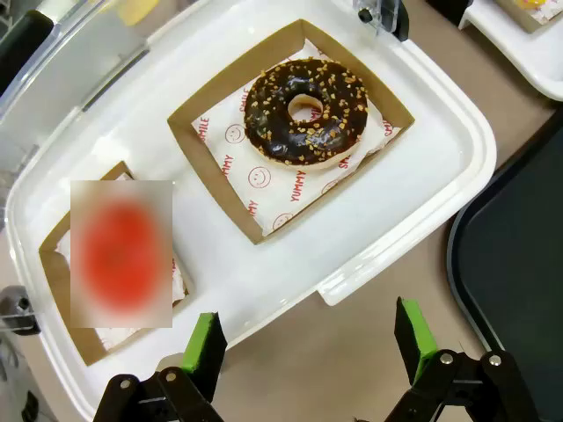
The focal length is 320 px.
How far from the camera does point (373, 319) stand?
225 mm

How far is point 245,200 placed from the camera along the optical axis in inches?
9.76

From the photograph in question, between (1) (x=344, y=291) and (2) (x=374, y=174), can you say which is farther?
(2) (x=374, y=174)

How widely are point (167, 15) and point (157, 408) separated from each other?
0.340 metres

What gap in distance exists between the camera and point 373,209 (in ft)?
0.750

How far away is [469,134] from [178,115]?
0.756 feet

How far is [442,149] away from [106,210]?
0.280 m

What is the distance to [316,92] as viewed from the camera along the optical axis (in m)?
0.221

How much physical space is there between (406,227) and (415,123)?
86mm

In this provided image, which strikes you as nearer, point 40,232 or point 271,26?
point 271,26

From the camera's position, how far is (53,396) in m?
0.277

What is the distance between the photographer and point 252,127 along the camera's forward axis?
0.726ft

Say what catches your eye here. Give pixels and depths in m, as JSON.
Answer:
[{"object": "white tray", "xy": [422, 168], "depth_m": 0.224}, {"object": "brown cardboard holder", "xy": [64, 268], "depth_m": 0.272}, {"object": "chocolate-glazed donut", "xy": [305, 112], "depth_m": 0.240}]

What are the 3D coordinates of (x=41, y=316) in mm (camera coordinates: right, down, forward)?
(-256, 108, 260)

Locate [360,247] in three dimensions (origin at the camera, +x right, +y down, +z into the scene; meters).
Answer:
(0.057, 0.023, 0.227)

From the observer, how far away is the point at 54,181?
0.307m

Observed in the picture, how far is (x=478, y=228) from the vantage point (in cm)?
21.5

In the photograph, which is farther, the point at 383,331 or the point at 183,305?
the point at 183,305
